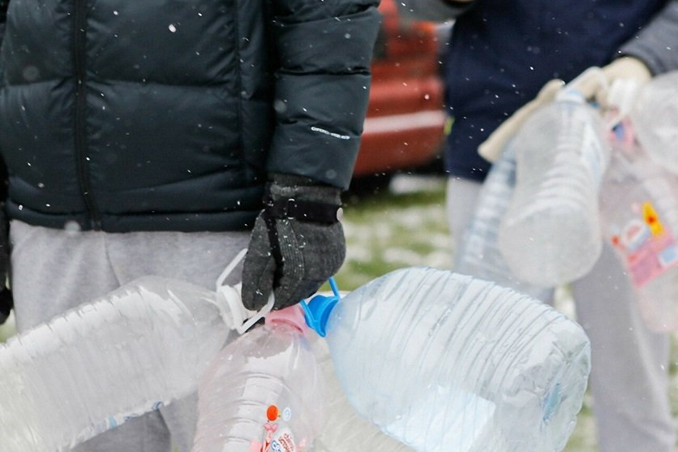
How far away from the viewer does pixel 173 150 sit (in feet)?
6.58

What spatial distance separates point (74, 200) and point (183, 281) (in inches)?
9.0

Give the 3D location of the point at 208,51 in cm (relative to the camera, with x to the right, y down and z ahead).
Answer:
(-21, -28, 197)

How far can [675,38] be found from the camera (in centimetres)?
268

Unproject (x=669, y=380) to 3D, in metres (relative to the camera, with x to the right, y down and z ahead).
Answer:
(1.26, 0.59, 4.67)

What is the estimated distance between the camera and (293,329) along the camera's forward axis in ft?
6.44

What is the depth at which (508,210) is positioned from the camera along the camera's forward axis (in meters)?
2.55

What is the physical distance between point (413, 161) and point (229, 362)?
6.26 metres

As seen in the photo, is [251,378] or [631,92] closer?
[251,378]

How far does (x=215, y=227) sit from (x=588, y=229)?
81cm

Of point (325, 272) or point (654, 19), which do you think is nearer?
point (325, 272)

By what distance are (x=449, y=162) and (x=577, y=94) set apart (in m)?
0.45

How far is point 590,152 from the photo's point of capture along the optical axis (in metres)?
2.50

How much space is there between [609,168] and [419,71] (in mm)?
5230

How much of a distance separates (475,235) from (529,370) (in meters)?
0.92

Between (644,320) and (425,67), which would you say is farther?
(425,67)

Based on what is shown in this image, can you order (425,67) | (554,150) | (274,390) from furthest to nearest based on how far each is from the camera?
(425,67) → (554,150) → (274,390)

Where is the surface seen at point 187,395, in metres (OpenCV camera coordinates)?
(-0.25, 0.28, 2.07)

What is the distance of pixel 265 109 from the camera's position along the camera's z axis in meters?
2.02

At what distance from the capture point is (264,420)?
184 cm

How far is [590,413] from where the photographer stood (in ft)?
14.5

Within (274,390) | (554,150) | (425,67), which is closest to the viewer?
(274,390)

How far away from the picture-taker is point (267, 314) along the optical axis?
195 cm
